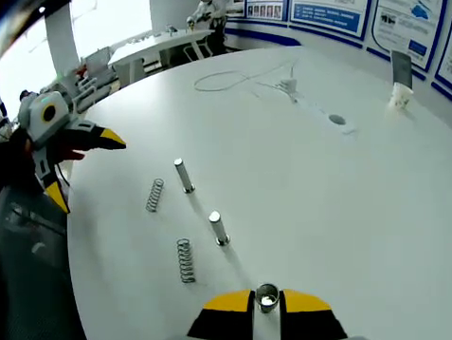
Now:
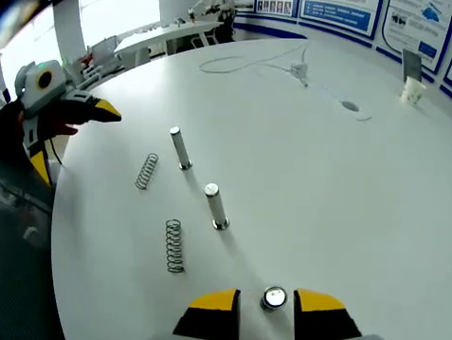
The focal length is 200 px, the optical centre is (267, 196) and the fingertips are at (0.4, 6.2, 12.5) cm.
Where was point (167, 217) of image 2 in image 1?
[177, 236]
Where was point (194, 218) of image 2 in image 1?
[200, 236]
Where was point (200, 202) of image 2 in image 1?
[204, 221]
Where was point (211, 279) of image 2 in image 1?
[219, 288]
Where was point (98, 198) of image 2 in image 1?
[111, 219]
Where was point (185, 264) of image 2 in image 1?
[196, 275]
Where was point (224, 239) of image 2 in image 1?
[226, 254]
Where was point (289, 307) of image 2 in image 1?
[278, 308]
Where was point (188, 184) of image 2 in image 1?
[192, 206]
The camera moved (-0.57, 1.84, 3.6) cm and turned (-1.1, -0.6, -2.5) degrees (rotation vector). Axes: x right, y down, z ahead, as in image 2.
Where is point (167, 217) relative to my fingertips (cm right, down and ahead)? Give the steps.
Same point in image 1: (177, 236)
Lens distortion: too large to triangulate
Estimated depth ≈ 19.7 cm
Right of the camera ≈ -10.9 cm
Down from the camera ≈ 2.2 cm
Offset = (right, down, depth) − fingertips = (-10.9, 2.2, 19.7) − (0.4, 6.2, 12.5) = (-11.3, -4.0, 7.2) cm
Would the fingertips close on that exact spot? no
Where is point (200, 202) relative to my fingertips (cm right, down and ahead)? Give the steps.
Same point in image 1: (204, 221)
Lens distortion: too large to triangulate
Estimated depth ≈ 21.1 cm
Right of the camera ≈ -7.4 cm
Down from the camera ≈ 0.7 cm
Offset = (right, down, depth) − fingertips = (-7.4, 0.7, 21.1) − (0.4, 6.2, 12.5) = (-7.8, -5.5, 8.6) cm
Would the fingertips close on that exact spot? no
